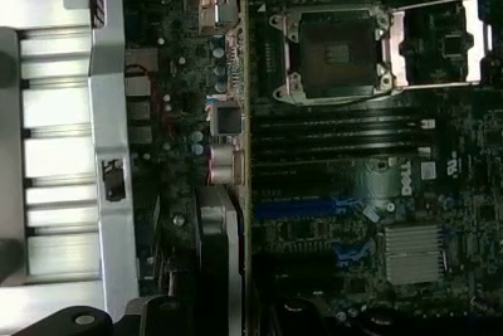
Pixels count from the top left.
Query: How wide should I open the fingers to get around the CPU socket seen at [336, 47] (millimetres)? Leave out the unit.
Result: 79
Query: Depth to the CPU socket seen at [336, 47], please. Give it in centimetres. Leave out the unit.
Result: 38.0
